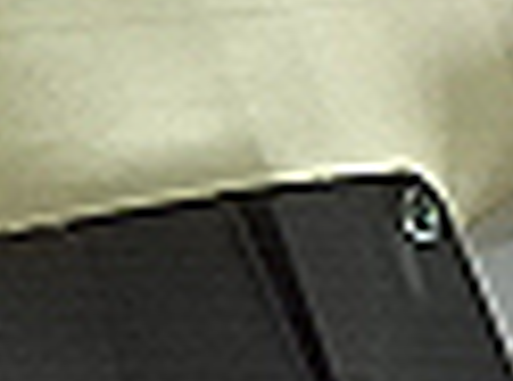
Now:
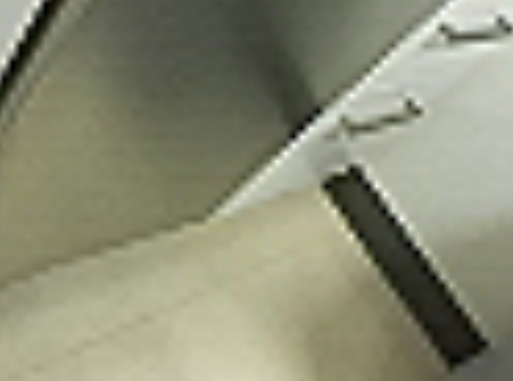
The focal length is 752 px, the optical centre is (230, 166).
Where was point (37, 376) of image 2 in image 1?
[166, 27]
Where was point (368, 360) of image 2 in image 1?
[505, 125]
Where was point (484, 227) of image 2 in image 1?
out of view
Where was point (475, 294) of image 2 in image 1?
out of view
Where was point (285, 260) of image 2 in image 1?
[445, 0]
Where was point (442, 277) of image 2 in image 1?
out of view
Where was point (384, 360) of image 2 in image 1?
out of view
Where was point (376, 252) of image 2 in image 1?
out of view
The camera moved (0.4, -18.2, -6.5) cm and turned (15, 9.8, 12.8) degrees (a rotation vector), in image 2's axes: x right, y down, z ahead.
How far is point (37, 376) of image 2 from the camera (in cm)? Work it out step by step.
Same point in image 1: (166, 27)
Lens distortion: small
Without the rotation = (166, 27) rotated by (-15, -9.8, -12.8) degrees = (27, 256)
Parallax in y = 256 − 376 = -120 px
Pixels from centre = 256 − 166 = 90 px
Depth = (focal length × move down − pixels from centre × move ahead) / parallax = (752 × (-18.2) − 90 × (-6.5)) / (-120) = (-13686.4 − (-585)) / (-120) = -13101.4 / (-120) = 109.2 cm
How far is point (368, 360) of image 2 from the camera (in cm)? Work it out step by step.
Same point in image 1: (505, 125)
Lens distortion: small
Without the rotation = (505, 125) rotated by (-15, -9.8, -12.8) degrees = (375, 276)
Parallax in y = 276 − 360 = -84 px
Pixels from centre = 276 − 166 = 110 px
Depth = (focal length × move down − pixels from centre × move ahead) / parallax = (752 × (-18.2) − 110 × (-6.5)) / (-84) = (-13686.4 − (-715)) / (-84) = -12971.4 / (-84) = 154.4 cm
